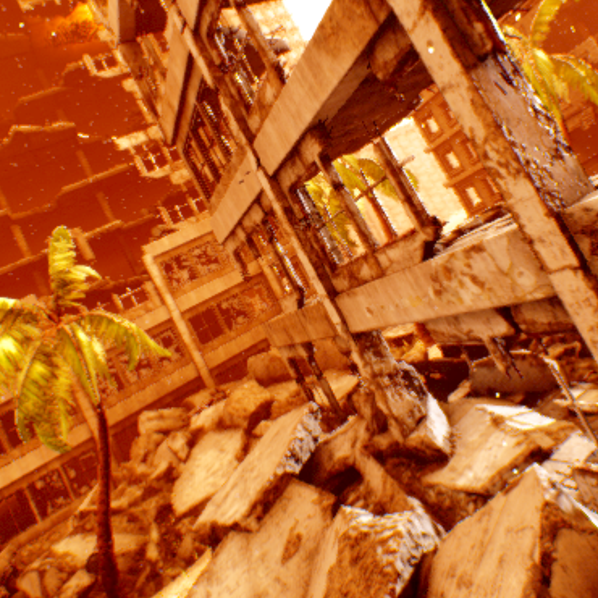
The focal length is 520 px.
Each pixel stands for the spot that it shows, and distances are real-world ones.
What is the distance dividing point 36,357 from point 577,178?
12249 mm

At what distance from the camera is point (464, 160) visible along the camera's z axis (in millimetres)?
36239

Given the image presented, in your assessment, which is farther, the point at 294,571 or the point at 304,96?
the point at 294,571

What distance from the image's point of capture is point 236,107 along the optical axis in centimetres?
873

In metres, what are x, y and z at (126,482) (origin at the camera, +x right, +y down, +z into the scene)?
(-6.25, 6.46, 20.37)

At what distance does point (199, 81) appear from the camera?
9853 millimetres

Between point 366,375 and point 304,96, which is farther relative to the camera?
point 366,375

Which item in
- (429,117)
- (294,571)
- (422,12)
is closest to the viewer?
(422,12)

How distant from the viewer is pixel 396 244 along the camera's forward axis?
658cm

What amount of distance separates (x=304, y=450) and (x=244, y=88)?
713cm

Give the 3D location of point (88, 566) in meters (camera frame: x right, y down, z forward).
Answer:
(-5.62, 6.95, 15.33)

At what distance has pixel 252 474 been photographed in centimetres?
1113

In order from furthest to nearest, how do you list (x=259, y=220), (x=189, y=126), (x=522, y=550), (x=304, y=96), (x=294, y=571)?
(x=189, y=126) → (x=259, y=220) → (x=294, y=571) → (x=304, y=96) → (x=522, y=550)

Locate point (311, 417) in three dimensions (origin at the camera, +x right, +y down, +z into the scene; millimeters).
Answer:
(271, 2392, 11448)

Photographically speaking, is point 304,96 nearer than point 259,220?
Yes

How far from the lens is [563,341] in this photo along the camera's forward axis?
34.8 ft

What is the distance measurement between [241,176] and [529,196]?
6.71 meters

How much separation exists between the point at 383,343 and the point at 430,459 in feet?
6.24

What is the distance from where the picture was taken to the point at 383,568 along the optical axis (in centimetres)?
590

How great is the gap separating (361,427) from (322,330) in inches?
77.2

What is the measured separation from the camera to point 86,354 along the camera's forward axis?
12.5 meters

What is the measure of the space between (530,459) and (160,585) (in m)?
11.2

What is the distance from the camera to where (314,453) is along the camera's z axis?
11.1 meters
